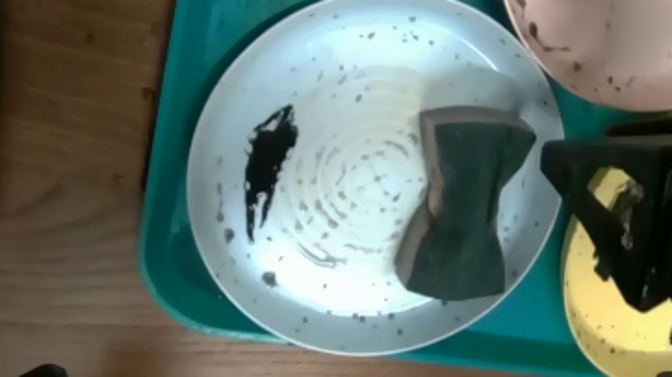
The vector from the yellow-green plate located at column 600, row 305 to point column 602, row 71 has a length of 0.14 m.
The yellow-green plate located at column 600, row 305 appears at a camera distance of 0.36 m.
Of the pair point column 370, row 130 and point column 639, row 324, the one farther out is point column 639, row 324.
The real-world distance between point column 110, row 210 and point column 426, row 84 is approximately 0.17 m.
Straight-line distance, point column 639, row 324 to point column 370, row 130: 0.22 m.
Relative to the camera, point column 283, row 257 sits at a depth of 0.32 m.
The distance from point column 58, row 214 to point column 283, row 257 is 0.11 m.
